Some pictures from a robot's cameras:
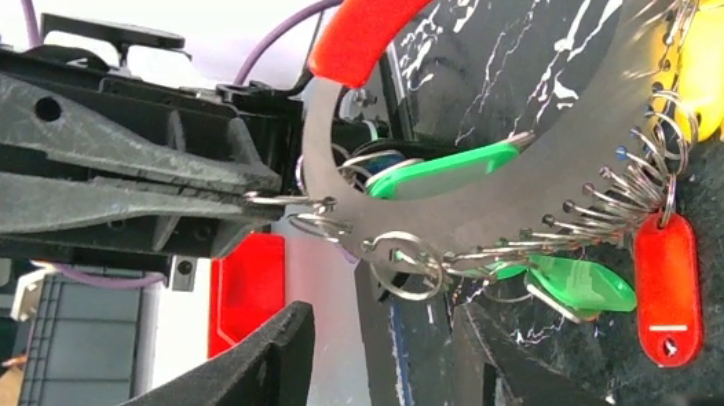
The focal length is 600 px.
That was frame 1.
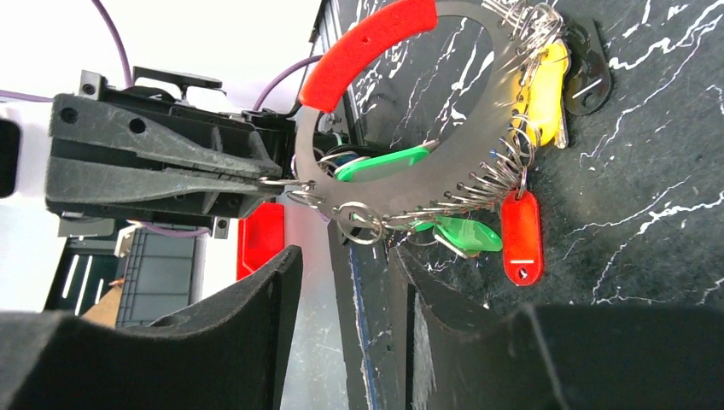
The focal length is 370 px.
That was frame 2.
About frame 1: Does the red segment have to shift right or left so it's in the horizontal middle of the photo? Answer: Left
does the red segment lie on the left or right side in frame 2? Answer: Right
